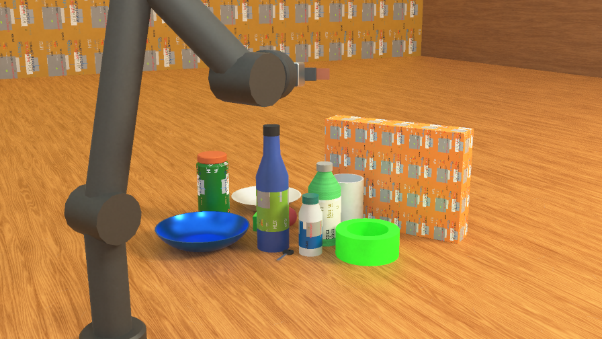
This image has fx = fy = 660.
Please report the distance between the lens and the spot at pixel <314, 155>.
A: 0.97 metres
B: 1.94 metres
B: 1.94 metres
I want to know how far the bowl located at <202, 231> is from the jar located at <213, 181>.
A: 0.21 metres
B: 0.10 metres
B: 0.10 metres
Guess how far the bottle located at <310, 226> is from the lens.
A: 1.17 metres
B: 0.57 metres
A: 1.17 metres
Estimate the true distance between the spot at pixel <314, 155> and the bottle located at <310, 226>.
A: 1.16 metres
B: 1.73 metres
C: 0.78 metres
C: 0.78 metres
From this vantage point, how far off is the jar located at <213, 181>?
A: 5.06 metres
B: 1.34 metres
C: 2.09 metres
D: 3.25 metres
B: 1.34 metres
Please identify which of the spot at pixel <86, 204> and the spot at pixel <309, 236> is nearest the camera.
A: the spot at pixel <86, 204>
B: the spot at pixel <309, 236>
A: the spot at pixel <86, 204>
